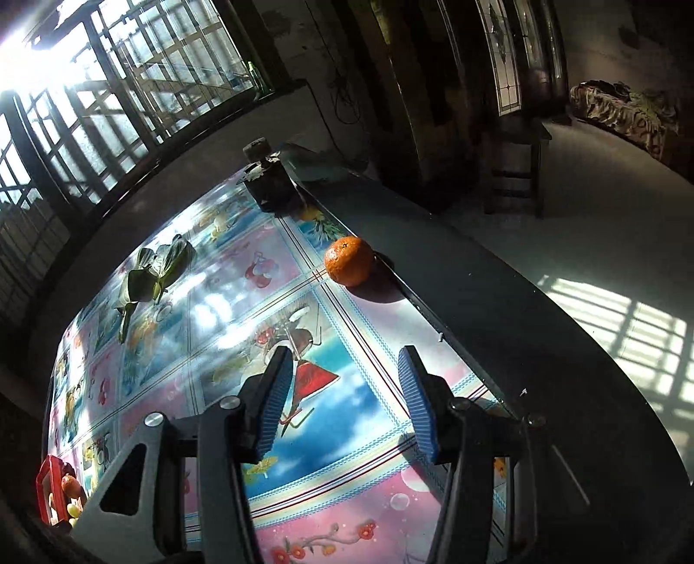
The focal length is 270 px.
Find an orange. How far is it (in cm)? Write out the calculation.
Pixel: (348, 259)
Edges: (339, 283), (357, 237)
Size in the image = sqrt((357 - 339)^2 + (283 - 237)^2) = 49 px
Actual size ≈ 3.6 cm
Depth = focal length * actual size / size in the image = 270 * 3.6 / 49 = 19.8 cm
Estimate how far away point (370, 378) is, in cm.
15.4
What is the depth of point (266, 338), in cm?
20.2
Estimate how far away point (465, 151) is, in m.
1.231
